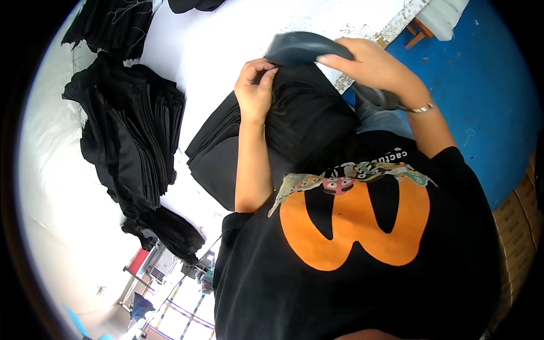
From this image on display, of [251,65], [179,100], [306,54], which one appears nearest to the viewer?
[306,54]

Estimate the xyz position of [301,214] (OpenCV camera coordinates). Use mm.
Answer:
(16, 43, 166)

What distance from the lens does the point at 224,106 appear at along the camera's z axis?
1.265ft

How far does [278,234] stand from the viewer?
0.575 ft

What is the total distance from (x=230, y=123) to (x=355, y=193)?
0.335 metres

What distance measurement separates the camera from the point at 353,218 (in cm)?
14.1

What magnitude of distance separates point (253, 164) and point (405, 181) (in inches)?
10.22

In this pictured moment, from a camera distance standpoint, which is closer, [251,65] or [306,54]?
[306,54]

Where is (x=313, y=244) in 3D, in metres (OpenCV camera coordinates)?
(0.027, 0.071, 0.155)

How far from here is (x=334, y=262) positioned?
141mm

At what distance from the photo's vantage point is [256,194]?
0.330 meters

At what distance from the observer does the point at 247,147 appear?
326 millimetres

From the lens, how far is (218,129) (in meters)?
0.412

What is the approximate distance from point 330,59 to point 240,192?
11.32 inches

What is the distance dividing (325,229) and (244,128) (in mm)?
244

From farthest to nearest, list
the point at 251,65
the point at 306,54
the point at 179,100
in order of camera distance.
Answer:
the point at 179,100
the point at 251,65
the point at 306,54

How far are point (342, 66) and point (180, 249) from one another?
1.321 m

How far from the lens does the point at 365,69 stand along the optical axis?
18.8 centimetres

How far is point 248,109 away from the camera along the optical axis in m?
0.301

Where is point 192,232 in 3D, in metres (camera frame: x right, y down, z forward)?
(-0.663, 0.442, 1.058)

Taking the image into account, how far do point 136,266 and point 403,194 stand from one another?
477.8cm

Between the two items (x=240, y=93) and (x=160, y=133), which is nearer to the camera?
(x=240, y=93)
